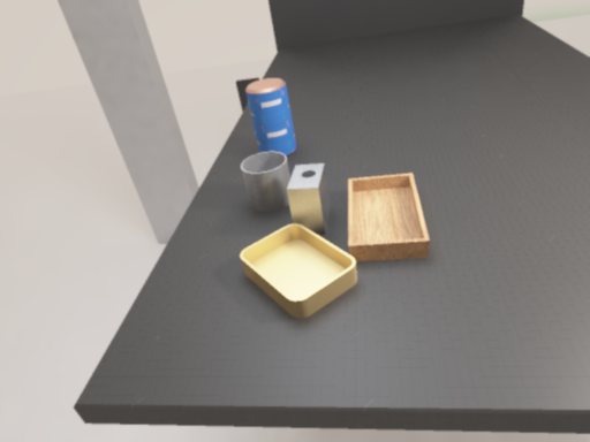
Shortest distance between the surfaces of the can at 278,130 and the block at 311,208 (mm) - 172 millimetres
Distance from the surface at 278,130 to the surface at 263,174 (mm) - 165 millimetres
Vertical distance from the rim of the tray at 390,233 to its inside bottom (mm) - 19 millimetres
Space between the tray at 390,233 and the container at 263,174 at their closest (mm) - 82 millimetres
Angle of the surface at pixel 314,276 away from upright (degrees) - 90°
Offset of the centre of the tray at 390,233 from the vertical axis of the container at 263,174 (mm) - 176 millimetres
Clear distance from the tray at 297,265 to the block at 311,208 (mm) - 9 millimetres
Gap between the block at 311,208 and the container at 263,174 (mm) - 27 millimetres
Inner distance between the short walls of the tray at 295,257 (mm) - 112 millimetres
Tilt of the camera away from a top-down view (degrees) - 57°
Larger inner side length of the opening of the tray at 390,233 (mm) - 143 millimetres
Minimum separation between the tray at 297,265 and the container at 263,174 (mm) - 80 millimetres
